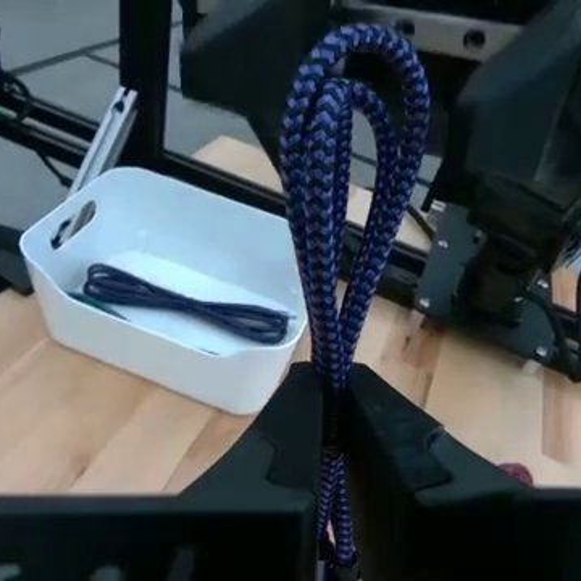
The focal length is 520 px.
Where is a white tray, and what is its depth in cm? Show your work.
Pixel: (92, 242)
Endpoints: (128, 371), (200, 190)
Size in pixels = sqrt((200 - 128)^2 + (371 - 190)^2) = 195 px
Real size ≈ 15.5 cm
Depth = focal length * real size / size in pixels = 520 * 15.5 / 195 = 41.3 cm
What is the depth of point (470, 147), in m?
0.084
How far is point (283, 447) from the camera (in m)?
0.068
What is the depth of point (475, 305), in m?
0.469
